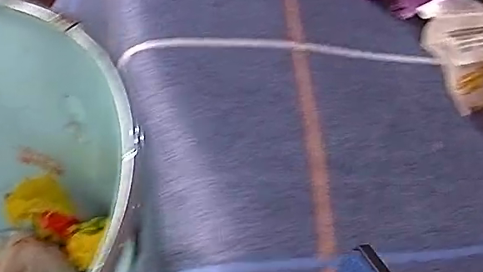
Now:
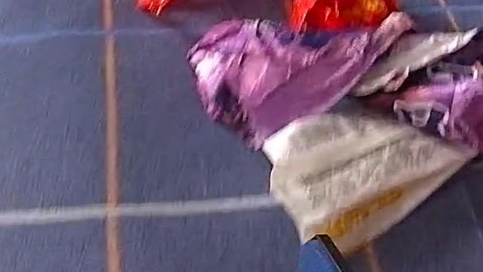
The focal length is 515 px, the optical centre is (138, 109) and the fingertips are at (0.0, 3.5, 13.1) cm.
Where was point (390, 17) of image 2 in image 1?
out of view
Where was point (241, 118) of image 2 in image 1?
out of view
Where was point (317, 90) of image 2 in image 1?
out of view
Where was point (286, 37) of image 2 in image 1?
out of view
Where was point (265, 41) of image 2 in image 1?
out of view
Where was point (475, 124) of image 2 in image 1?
out of view
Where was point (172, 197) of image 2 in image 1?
[344, 45]
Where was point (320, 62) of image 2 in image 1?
out of view
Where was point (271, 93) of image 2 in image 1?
out of view
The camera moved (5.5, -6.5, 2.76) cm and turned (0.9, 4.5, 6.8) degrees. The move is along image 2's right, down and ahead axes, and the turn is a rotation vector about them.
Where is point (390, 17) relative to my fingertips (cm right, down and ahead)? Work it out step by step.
Same point in image 1: out of view, so can't triangulate
Depth by eye ≈ 18.7 cm
Right of the camera ≈ 10.2 cm
Down from the camera ≈ -3.7 cm
From the fingertips = (right, down, depth) − fingertips = (10.2, -3.7, 18.7) − (0.0, 3.5, 13.1) = (10.2, -7.2, 5.6) cm
If I closed now, would that point be between the fingertips? no
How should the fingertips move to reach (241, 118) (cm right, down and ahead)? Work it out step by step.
Same point in image 1: out of view, so can't triangulate
Depth by eye ≈ 19.2 cm
Right of the camera = (x − centre x) × depth ÷ focal length = (241 − 138) × 19.2 ÷ 515 = 3.8 cm
Down from the camera = (y − centre y) × depth ÷ focal length = (118 − 109) × 19.2 ÷ 515 = 0.3 cm
From the fingertips = (right, down, depth) − fingertips = (3.8, 0.3, 19.2) − (0.0, 3.5, 13.1) = (3.8, -3.2, 6.1) cm
If I closed now, would that point be between the fingertips? no
